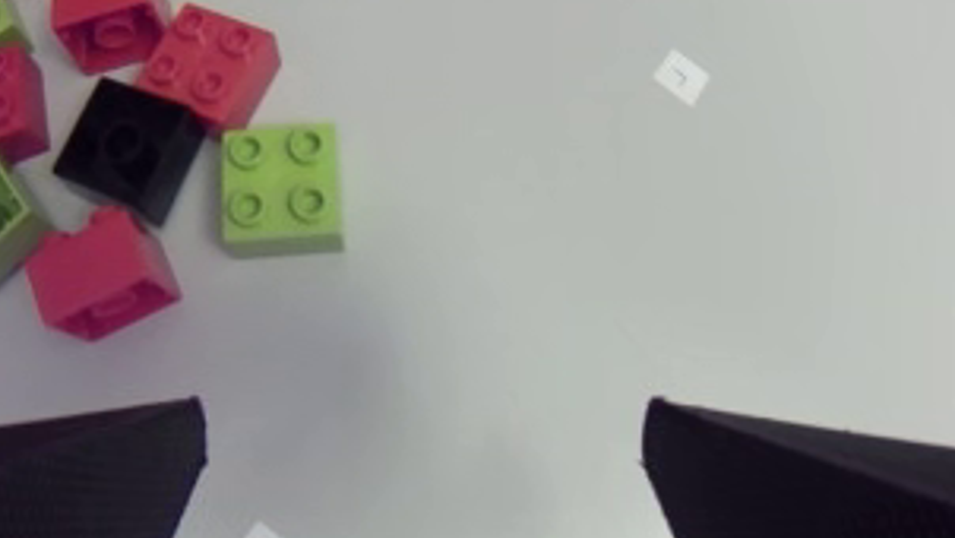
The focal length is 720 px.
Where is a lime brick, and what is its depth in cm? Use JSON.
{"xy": [279, 185], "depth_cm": 18.6}
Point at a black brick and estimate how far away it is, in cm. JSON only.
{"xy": [128, 150], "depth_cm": 18.8}
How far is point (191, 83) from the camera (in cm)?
19.2
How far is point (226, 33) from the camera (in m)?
0.19
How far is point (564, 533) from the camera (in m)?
0.18
